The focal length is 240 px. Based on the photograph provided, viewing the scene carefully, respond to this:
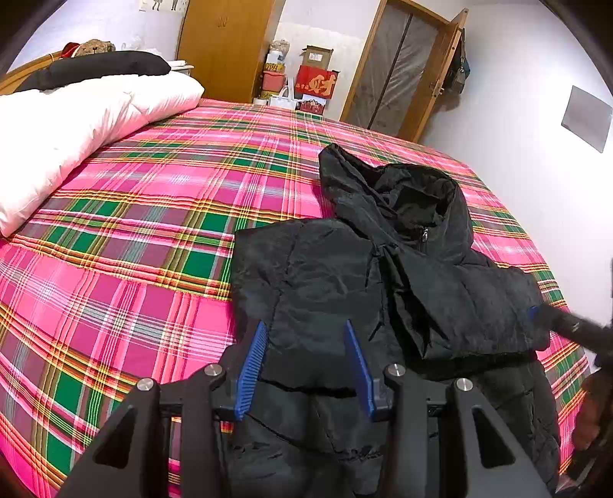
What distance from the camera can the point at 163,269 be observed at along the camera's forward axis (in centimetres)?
25.2

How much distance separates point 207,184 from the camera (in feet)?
1.255

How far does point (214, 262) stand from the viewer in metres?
0.279

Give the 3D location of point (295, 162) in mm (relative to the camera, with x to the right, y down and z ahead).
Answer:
(-18, -234, 521)

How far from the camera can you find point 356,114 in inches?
101.09

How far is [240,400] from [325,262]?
172 mm

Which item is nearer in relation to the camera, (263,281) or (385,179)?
(263,281)

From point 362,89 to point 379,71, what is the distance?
35.5cm

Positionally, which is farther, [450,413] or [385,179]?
[385,179]

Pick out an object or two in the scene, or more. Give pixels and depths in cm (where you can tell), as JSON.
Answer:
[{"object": "black pillow", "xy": [103, 65]}, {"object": "white duvet", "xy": [77, 122]}, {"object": "door", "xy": [402, 69]}, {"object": "black padded hooded jacket", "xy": [326, 268], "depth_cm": 22.2}, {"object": "wooden wardrobe", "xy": [226, 45]}, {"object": "pink plaid bed sheet", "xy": [133, 230], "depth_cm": 27.9}]

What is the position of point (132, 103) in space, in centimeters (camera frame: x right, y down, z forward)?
(-49.4, -46.1, 42.5)

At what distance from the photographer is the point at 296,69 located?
6.234ft

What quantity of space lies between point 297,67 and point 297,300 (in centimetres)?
270.5

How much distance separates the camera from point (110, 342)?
0.578 ft

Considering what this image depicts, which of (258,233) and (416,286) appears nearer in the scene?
(416,286)

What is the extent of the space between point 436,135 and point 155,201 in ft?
9.457

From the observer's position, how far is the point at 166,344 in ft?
0.648

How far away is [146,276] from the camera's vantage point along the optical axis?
0.787 feet
